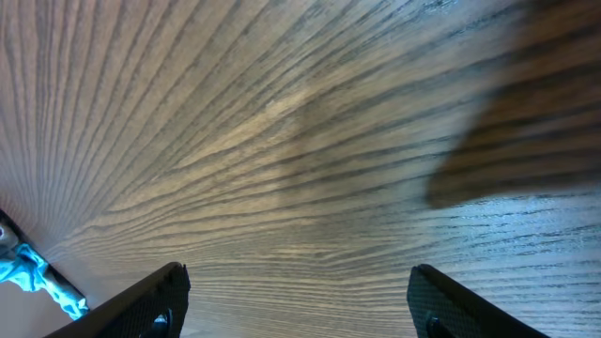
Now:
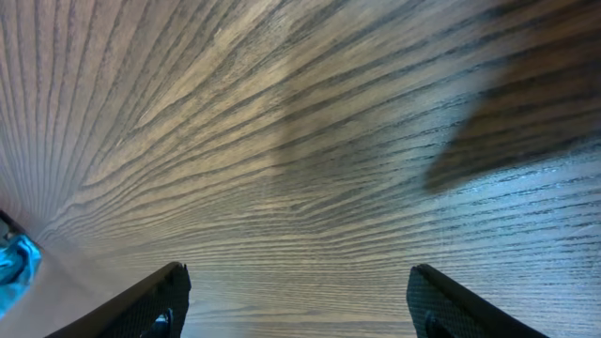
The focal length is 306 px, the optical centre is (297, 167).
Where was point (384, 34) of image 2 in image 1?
[421, 125]
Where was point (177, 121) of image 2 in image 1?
[217, 168]
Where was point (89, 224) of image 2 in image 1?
[104, 246]
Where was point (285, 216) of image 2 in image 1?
[307, 261]
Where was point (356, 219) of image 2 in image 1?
[378, 272]
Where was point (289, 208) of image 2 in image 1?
[313, 255]
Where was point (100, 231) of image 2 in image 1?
[115, 253]
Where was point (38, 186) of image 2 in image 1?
[60, 205]
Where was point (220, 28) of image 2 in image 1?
[273, 100]
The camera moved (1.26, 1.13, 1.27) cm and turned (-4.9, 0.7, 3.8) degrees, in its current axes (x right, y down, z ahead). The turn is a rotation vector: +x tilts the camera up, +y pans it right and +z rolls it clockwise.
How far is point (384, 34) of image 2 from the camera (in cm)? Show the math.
In image 1: (421, 125)
Lens distortion: small
Corrected for the turn = (421, 125) rotated by (4.9, -0.7, -3.8) degrees = (415, 90)
Parallax in y = 90 − 34 = 56 px
Pixels from centre = 90 − 167 = -77 px
Depth = (focal length × move down − pixels from centre × move ahead) ÷ parallax = (306 × 1.13 − (-77) × 1.27) ÷ 56 = (345.78 − (-97.79)) ÷ 56 = 443.57 ÷ 56 = 7.9 cm
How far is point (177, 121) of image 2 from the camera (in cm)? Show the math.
In image 1: (217, 168)
Lens distortion: small
Corrected for the turn = (217, 168) rotated by (4.9, -0.7, -3.8) degrees = (212, 147)
Parallax in x = 212 − 177 = 35 px
Pixels from centre = 212 − 297 = -85 px
Depth = (focal length × move right − pixels from centre × move ahead) ÷ parallax = (306 × 1.26 − (-85) × 1.27) ÷ 35 = (385.56 − (-107.95)) ÷ 35 = 493.51 ÷ 35 = 14.1 cm
